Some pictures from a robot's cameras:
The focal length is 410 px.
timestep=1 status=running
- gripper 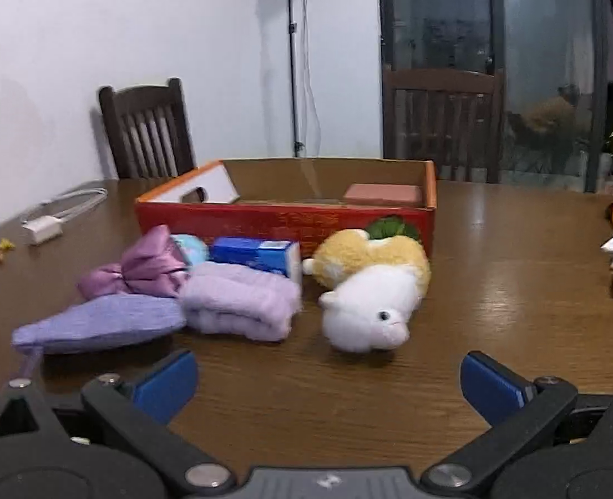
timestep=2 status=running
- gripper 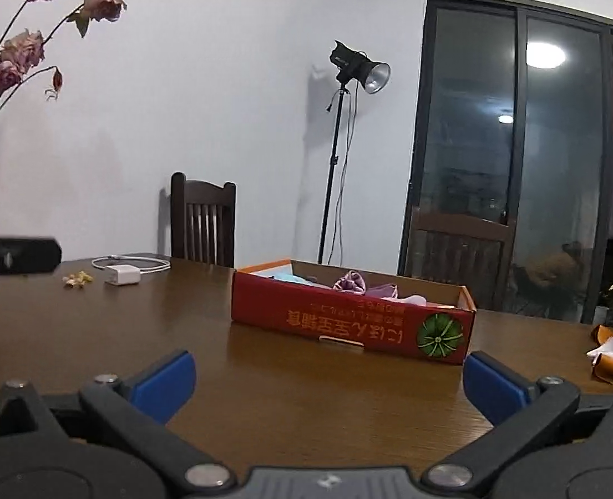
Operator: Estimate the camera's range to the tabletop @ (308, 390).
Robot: 38.2 centimeters
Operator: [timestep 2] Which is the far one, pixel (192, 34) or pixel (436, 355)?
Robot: Pixel (192, 34)
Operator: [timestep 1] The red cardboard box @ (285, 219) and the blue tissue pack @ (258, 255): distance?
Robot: 6.8 centimeters
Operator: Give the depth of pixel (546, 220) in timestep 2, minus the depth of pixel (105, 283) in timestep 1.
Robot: 173.4 centimeters
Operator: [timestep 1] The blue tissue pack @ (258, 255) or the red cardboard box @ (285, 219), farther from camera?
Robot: The red cardboard box
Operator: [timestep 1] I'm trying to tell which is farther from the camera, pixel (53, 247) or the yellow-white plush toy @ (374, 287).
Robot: Pixel (53, 247)
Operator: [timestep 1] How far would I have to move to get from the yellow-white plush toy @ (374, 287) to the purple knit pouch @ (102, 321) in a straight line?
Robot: 20.4 centimeters
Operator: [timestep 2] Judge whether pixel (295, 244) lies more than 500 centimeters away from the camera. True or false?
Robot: False
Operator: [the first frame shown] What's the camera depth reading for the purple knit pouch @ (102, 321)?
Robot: 27.9 centimeters
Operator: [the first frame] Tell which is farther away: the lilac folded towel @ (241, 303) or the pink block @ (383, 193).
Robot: The pink block
